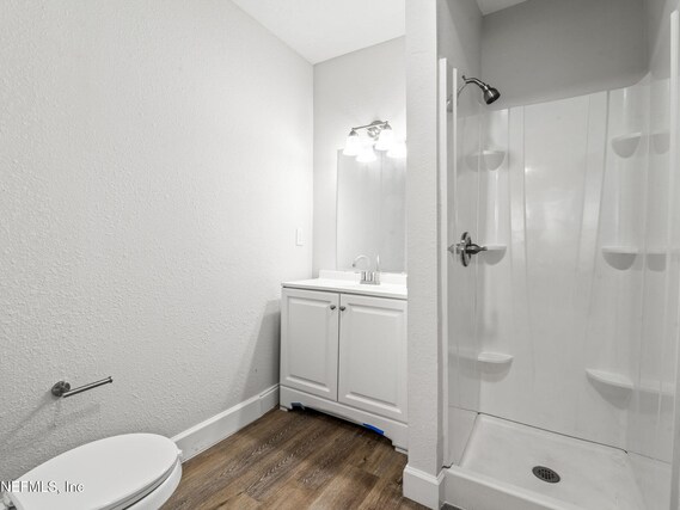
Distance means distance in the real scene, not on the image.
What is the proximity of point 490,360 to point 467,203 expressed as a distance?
96 centimetres

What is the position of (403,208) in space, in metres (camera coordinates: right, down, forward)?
(0.42, -0.31, 2.26)

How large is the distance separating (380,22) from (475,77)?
2.32ft

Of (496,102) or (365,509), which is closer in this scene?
(365,509)

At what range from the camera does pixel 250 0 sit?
6.31 feet

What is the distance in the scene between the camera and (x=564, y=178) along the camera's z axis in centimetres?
182

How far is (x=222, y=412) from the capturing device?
1.89 m

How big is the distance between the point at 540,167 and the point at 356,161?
115 centimetres

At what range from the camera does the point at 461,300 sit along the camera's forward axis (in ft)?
5.31

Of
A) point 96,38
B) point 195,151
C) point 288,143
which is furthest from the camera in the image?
point 288,143

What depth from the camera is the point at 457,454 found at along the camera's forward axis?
1.54m

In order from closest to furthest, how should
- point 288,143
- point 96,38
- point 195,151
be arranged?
point 96,38
point 195,151
point 288,143

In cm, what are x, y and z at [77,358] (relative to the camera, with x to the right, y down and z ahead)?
(-103, 41, 130)

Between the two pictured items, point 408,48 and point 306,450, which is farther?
point 306,450

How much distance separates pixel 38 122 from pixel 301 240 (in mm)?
1598

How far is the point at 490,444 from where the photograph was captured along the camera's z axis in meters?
1.73

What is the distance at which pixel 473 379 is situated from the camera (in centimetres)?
192

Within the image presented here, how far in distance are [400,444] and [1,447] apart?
165cm

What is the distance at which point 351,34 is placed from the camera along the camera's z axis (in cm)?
222

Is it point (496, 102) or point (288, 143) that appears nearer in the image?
point (496, 102)

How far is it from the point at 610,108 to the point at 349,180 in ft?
4.92

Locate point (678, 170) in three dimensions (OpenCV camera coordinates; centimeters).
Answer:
(103, -26, 104)

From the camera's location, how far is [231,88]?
1.93m
